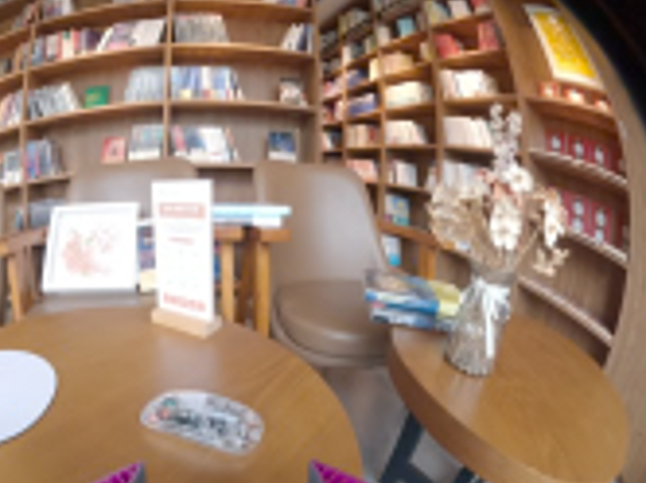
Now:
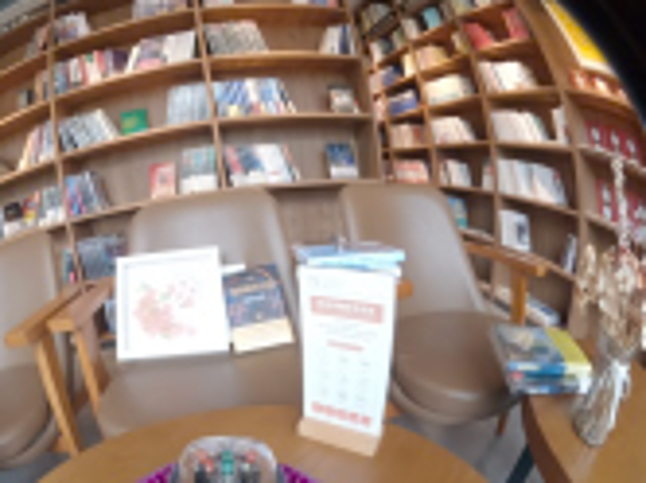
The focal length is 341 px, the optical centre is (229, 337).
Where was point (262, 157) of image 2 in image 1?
[205, 138]
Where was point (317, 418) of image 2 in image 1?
[166, 308]
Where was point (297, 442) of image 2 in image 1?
[149, 326]
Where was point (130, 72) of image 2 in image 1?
[100, 51]
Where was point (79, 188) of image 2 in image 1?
[38, 154]
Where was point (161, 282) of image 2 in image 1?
[87, 229]
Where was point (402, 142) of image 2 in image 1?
[356, 141]
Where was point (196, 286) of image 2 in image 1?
[115, 234]
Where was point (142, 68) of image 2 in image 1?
[110, 48]
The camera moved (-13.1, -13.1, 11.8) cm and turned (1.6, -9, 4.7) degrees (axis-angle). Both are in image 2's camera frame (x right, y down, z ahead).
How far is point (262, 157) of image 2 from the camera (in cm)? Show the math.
In image 1: (205, 138)
Lens distortion: too large to triangulate
Estimated depth: about 162.0 cm
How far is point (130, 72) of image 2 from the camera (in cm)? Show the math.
In image 1: (100, 51)
Lens distortion: too large to triangulate
Estimated depth: about 133.0 cm
